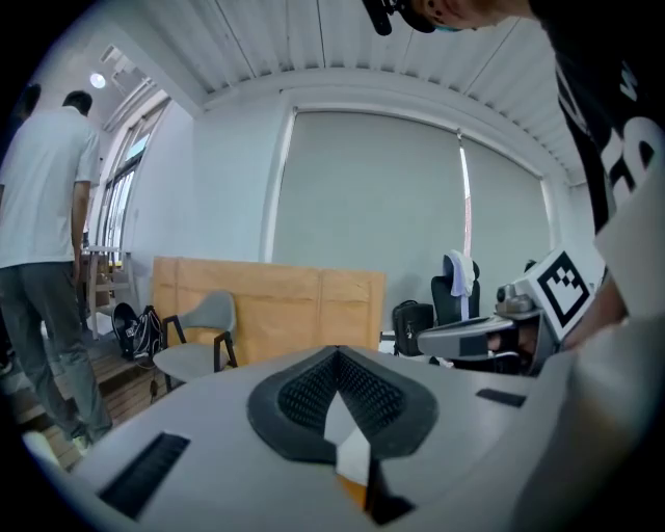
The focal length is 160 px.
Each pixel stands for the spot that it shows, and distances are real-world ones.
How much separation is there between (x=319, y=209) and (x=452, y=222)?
1198 millimetres

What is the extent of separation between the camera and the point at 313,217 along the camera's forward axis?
1219 mm

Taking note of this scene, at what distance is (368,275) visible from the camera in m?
0.98

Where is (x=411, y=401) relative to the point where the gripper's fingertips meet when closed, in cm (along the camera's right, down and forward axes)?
(2.4, 0.4, -6.2)

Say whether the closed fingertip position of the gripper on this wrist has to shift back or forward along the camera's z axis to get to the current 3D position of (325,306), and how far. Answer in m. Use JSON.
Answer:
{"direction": "forward", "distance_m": 0.864}

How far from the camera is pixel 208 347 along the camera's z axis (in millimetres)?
803

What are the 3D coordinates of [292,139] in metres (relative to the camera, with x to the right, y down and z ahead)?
(-0.394, -1.192, 1.231)

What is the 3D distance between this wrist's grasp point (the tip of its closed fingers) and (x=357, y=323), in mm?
925

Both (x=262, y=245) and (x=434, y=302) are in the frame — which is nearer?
(x=434, y=302)

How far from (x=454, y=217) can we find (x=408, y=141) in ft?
2.79

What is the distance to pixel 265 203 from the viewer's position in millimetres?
1062

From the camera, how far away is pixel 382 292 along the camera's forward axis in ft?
3.18

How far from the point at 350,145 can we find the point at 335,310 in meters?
1.40

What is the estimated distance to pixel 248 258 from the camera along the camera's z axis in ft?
3.40

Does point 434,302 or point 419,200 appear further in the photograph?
point 419,200

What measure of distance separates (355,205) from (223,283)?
3.860 ft

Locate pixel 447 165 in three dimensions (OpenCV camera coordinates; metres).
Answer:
(1.120, -0.977, 1.186)

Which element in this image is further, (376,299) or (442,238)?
(442,238)

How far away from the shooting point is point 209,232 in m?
1.06

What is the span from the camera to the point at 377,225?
47.64 inches

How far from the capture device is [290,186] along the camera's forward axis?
1.23 meters

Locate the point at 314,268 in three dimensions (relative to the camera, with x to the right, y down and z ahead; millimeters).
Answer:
(-125, 27, 989)

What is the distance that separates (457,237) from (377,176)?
2.994 feet

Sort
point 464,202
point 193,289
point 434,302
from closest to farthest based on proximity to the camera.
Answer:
1. point 434,302
2. point 193,289
3. point 464,202

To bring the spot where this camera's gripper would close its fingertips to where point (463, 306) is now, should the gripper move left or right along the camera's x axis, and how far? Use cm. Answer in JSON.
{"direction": "right", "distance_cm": 85.2}

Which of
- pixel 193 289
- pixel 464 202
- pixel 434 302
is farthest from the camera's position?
pixel 464 202

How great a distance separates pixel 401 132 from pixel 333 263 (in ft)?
4.80
